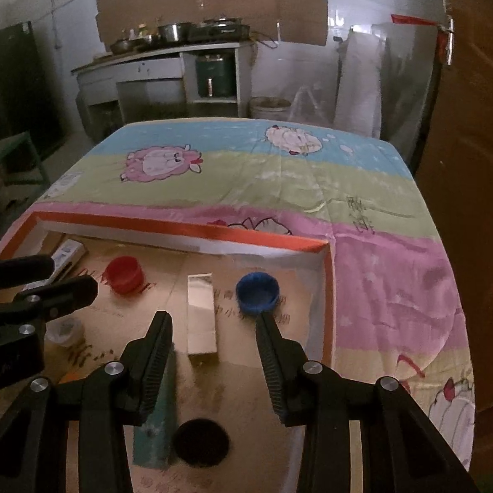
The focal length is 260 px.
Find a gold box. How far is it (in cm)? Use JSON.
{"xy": [202, 312], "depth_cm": 16.0}
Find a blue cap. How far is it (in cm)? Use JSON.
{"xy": [257, 293], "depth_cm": 18.0}
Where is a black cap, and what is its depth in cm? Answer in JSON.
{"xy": [202, 441], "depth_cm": 11.2}
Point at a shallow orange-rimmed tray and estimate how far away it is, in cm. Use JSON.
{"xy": [179, 230], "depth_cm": 20.5}
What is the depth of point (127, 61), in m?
1.240
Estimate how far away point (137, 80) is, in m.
1.444
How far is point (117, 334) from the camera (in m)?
0.172
